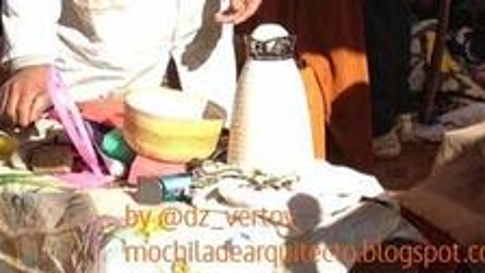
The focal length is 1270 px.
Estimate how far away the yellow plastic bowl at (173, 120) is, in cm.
248.2
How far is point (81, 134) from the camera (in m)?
2.541
